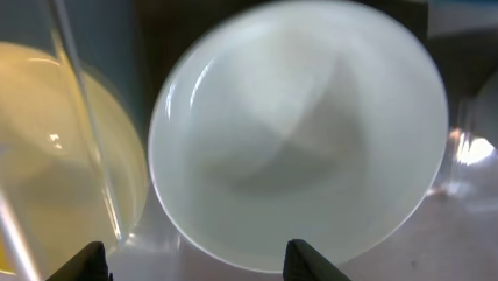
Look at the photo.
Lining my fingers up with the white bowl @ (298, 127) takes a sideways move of 5 cm right.
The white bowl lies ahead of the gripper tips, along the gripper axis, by 11 cm.
